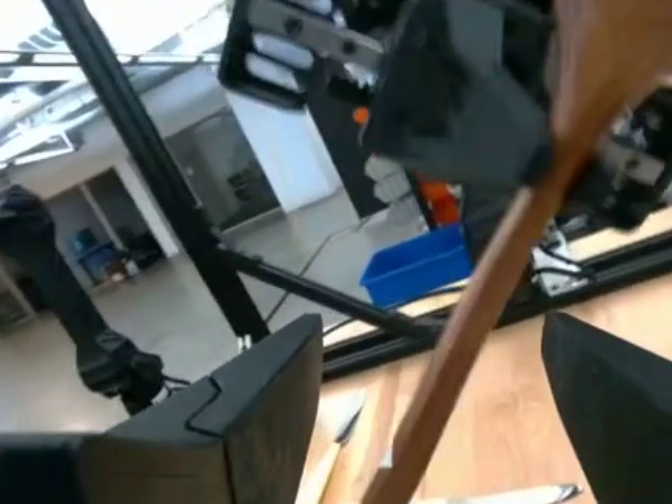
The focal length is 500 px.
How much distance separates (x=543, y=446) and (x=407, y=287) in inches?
80.67

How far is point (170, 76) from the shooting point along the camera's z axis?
5143 mm

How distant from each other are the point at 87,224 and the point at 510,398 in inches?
214.56

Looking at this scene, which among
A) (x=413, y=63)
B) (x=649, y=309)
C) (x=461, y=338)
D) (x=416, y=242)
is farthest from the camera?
(x=416, y=242)

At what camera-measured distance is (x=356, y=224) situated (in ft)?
16.689

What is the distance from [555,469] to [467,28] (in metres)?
0.373

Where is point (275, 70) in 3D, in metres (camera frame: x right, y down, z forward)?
(-0.022, -0.067, 0.185)

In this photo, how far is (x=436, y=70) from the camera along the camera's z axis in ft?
0.538

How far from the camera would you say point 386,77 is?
0.550 feet

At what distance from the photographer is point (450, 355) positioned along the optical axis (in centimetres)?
13.2

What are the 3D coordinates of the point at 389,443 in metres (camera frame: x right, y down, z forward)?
(0.058, 0.205, 0.533)

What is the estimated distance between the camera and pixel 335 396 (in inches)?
26.51

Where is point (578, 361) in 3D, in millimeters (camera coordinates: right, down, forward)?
(43, 19, 85)

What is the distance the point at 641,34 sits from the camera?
3.67 inches

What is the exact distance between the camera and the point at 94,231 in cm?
525.9

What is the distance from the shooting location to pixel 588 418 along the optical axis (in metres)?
0.083

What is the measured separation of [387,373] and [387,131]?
534 mm

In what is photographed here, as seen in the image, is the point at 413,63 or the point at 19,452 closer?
the point at 19,452

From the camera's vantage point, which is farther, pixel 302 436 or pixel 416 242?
pixel 416 242

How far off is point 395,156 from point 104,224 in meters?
5.604

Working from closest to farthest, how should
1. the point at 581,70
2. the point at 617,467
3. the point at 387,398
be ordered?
the point at 617,467, the point at 581,70, the point at 387,398

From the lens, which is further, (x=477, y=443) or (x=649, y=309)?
(x=649, y=309)

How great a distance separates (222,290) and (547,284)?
0.438m
